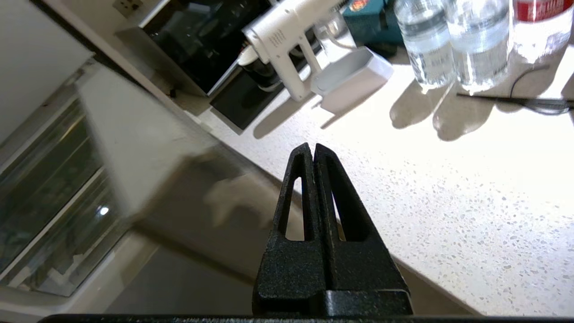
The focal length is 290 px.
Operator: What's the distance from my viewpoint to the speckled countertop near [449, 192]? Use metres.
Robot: Roughly 0.380 m.
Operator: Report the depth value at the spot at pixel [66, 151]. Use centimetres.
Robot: Roughly 68.1 cm.
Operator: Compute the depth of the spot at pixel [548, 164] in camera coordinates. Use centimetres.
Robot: It's roughly 34.1 cm from the lens.
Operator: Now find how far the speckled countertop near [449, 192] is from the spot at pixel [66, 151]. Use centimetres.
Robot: Just about 80.0 cm.
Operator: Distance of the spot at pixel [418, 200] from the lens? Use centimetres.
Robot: Its depth is about 39.5 cm.
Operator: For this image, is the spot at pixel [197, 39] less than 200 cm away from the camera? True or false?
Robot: true
